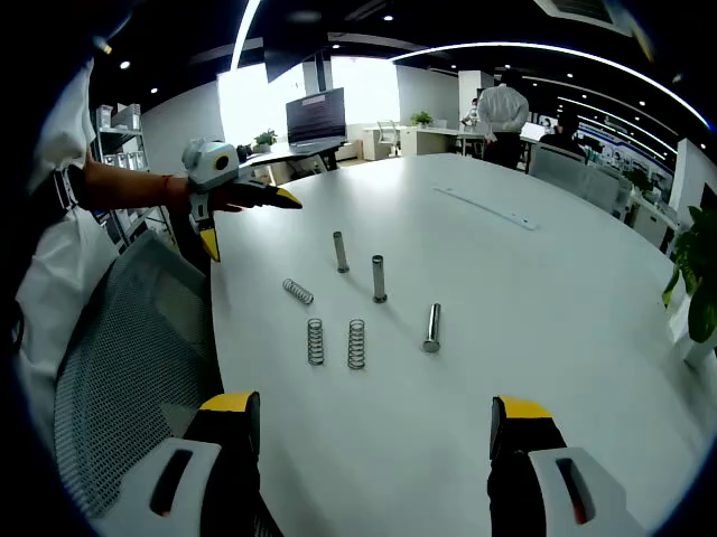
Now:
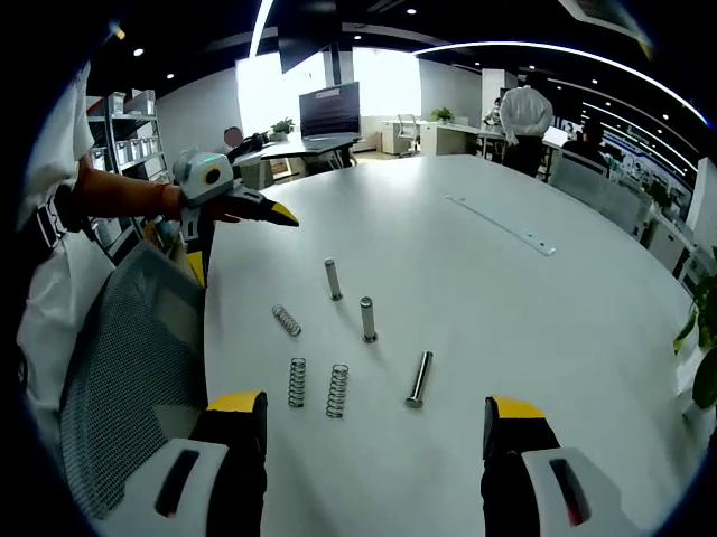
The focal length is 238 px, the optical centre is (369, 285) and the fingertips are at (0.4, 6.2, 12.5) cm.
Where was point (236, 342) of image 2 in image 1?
[248, 316]
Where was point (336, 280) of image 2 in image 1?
[343, 251]
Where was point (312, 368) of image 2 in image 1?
[327, 330]
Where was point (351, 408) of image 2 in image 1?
[370, 359]
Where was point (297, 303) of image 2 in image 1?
[306, 278]
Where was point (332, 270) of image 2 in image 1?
[339, 241]
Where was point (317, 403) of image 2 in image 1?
[336, 359]
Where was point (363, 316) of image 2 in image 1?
[374, 274]
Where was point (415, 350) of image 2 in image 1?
[424, 305]
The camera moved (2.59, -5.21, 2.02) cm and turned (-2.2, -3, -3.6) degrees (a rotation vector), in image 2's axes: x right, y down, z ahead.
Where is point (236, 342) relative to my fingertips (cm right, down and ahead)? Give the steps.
Match in image 1: (248, 316)
Lens distortion: too large to triangulate
Depth ≈ 25.7 cm
Right of the camera ≈ -16.4 cm
Down from the camera ≈ 7.1 cm
From the fingertips = (right, down, depth) − fingertips = (-16.4, 7.1, 25.7) − (0.4, 6.2, 12.5) = (-16.8, 0.9, 13.2) cm
Between the fingers? no
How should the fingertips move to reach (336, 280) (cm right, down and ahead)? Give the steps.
Match in image 1: (343, 251)
Lens distortion: small
With the camera's turn undone = (343, 251) rotated by (2.2, 3, 3.6) degrees = (358, 241)
Parallax in y = 241 − 280 = -39 px
Pixels from centre = 241 − 285 = -44 px
Depth = (focal length × move down − pixels from centre × move ahead) / parallax = (238 × (-5.21) − (-44) × 2.02) / (-39) = (-1239.98 − (-88.88)) / (-39) = -1151.1 / (-39) = 29.5 cm
Right of the camera = (x − centre x) × depth / focal length = (336 − 369) × 29.5 / 238 = -4.1 cm
Down from the camera = (y − centre y) × depth / focal length = (280 − 285) × 29.5 / 238 = -0.6 cm
From the fingertips = (right, down, depth) − fingertips = (-4.1, -0.6, 29.5) − (0.4, 6.2, 12.5) = (-4.5, -6.8, 17.0) cm
Between the fingers? no
